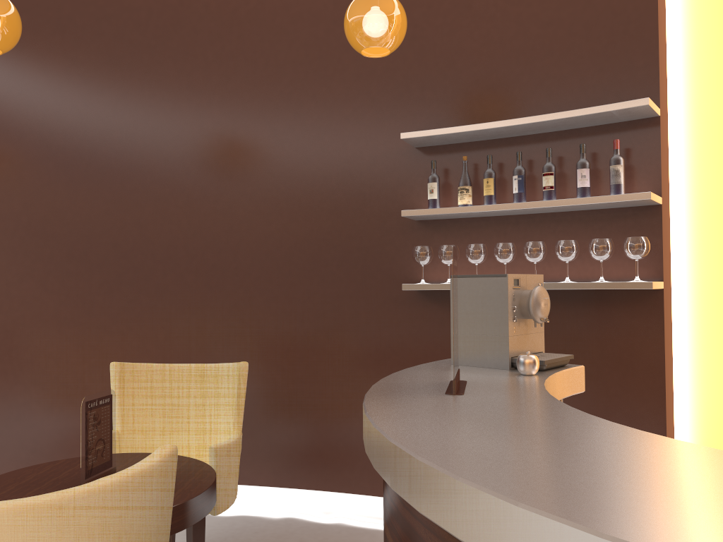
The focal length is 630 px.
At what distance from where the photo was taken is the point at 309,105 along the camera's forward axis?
160 inches

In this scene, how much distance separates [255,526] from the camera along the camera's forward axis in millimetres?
3656

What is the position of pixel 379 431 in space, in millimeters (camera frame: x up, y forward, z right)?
(-338, 1318, 38)

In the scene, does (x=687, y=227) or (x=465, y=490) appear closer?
(x=465, y=490)

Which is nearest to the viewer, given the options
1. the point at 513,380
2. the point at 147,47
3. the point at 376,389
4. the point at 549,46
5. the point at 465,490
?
the point at 465,490

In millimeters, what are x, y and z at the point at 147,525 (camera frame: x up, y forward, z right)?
(-582, 1432, -488)

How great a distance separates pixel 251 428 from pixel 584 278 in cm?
229

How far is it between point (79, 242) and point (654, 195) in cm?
359

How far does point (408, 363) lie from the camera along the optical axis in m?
3.81

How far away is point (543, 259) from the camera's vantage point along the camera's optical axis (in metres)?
3.34

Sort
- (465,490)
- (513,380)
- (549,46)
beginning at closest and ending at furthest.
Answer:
(465,490), (513,380), (549,46)

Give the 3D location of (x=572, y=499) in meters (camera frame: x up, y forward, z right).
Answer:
(-0.32, 0.88, 0.30)

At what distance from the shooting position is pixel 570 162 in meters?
3.39

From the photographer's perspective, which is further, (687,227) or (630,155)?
(687,227)

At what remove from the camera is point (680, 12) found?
150 inches

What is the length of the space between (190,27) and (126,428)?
105 inches

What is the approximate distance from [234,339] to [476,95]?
7.13 feet

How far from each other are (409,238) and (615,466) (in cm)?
284

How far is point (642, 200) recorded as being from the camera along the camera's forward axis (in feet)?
9.73

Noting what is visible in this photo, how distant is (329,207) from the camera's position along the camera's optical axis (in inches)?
158

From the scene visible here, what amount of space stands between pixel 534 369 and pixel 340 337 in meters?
2.03

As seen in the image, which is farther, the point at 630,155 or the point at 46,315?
the point at 46,315

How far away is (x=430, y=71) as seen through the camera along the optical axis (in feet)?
12.4
